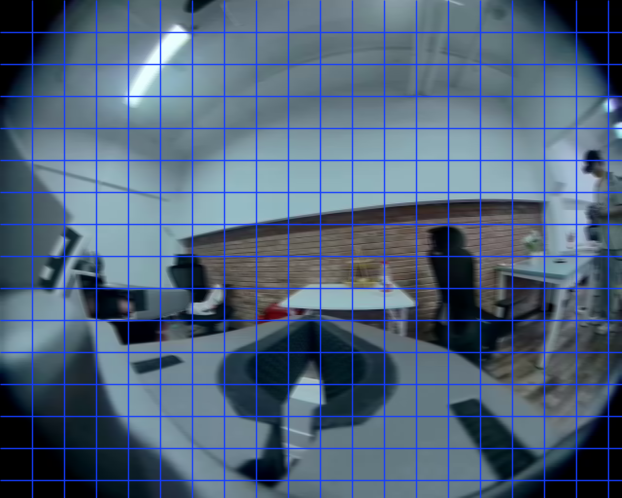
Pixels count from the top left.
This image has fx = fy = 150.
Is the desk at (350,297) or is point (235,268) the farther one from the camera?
point (235,268)
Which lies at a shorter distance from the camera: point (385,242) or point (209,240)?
point (385,242)
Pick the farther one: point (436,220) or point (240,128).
point (240,128)
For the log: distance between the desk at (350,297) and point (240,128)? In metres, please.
2.57
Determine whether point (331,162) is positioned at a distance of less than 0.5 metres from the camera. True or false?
False
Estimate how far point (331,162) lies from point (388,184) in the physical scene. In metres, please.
0.56
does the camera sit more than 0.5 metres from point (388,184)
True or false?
True
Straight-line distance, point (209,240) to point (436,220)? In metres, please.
2.83
